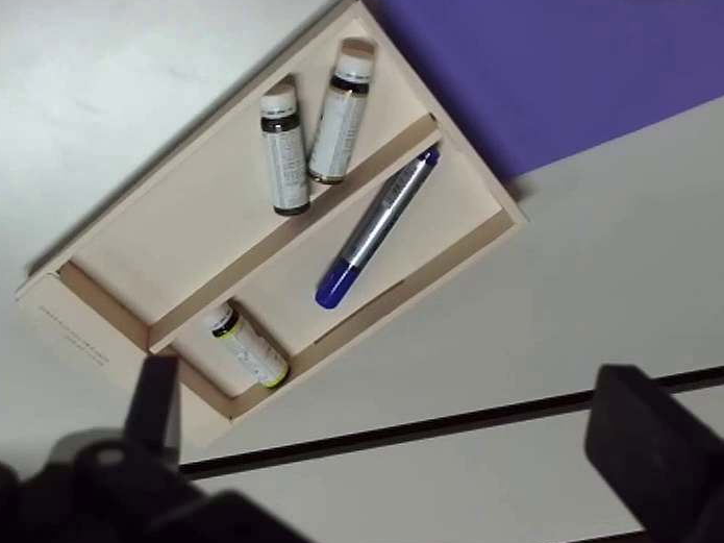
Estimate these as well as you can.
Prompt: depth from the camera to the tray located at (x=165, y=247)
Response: 49.9 cm

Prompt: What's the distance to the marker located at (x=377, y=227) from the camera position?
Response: 49.7 cm

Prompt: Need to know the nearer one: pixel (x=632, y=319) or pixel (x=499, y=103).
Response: pixel (x=499, y=103)

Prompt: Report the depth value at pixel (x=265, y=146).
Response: 46.2 cm

